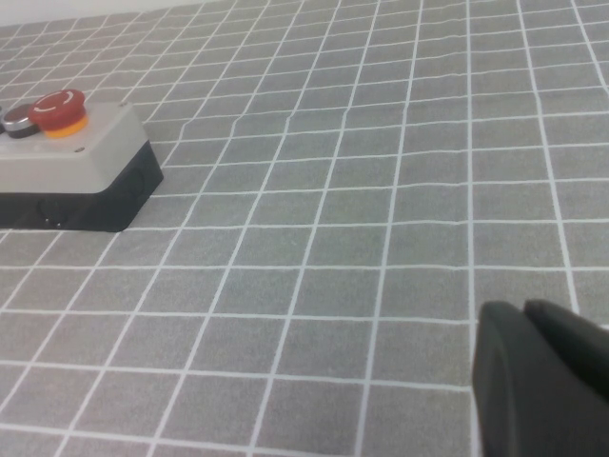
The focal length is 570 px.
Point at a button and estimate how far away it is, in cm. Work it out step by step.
Pixel: (60, 113)
Edges: (32, 121), (84, 108)
Span in pixels = √((84 - 32)² + (121 - 108)²) = 54 px
Actual span ≈ 3.5 cm
Distance = focal length × actual span / span in pixels = 570 × 3.5 / 54 = 36.9 cm
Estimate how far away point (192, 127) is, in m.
0.498
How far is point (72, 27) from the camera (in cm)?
79.7
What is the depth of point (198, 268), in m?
0.352
